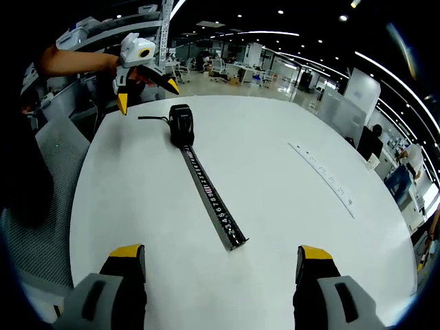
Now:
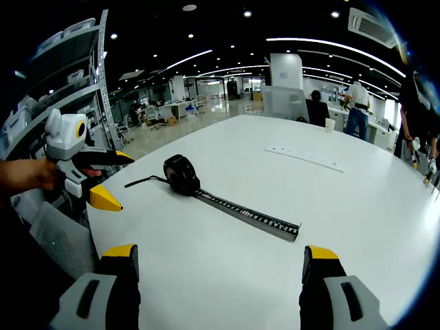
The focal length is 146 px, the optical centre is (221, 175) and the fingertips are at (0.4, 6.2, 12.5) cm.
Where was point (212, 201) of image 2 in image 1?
[190, 162]
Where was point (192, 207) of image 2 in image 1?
[172, 157]
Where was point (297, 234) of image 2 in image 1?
[238, 246]
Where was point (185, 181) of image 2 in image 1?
[178, 131]
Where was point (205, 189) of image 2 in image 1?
[194, 148]
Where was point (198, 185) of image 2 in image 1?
[191, 142]
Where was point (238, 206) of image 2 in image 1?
[207, 179]
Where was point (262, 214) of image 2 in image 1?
[221, 201]
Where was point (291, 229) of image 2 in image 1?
[235, 237]
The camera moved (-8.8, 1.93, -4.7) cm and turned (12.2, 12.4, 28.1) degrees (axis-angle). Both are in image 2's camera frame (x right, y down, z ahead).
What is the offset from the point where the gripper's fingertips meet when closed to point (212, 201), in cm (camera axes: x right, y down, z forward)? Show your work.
Same point in image 1: (190, 162)
Lens distortion: small
Without the rotation = (190, 162) rotated by (-12.2, -12.4, -28.1) degrees = (160, 218)
Disparity in x = 160 − 212 = -52 px
Pixels from centre = 160 − 221 = -61 px
Depth = (focal length × move right − pixels from centre × move ahead) / disparity = (146 × (-8.8) − (-61) × (-4.7)) / (-52) = (-1284.8 − 286.7) / (-52) = -1571.5 / (-52) = 30.2 cm
Right of the camera = (x − centre x) × depth / focal length = (212 − 221) × 30.2 / 146 = -1.9 cm
Down from the camera = (y − centre y) × depth / focal length = (201 − 175) × 30.2 / 146 = 5.4 cm
Offset = (right, down, depth) − fingertips = (-1.9, 5.4, 30.2) − (0.4, 6.2, 12.5) = (-2.3, -0.8, 17.7) cm
If I closed now, would that point be between the fingertips? no
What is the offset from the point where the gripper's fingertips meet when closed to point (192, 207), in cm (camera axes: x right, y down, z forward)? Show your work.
Same point in image 1: (172, 157)
Lens distortion: small
Without the rotation = (172, 157) rotated by (-12.2, -12.4, -28.1) degrees = (138, 223)
Disparity in x = 138 − 192 = -54 px
Pixels from centre = 138 − 221 = -83 px
Depth = (focal length × move right − pixels from centre × move ahead) / disparity = (146 × (-8.8) − (-83) × (-4.7)) / (-54) = (-1284.8 − 390.1) / (-54) = -1674.9 / (-54) = 31.0 cm
Right of the camera ≈ -6.3 cm
Down from the camera ≈ 6.9 cm
Offset = (right, down, depth) − fingertips = (-6.3, 6.9, 31.0) − (0.4, 6.2, 12.5) = (-6.7, 0.7, 18.5) cm
If I closed now, would that point be between the fingertips? no
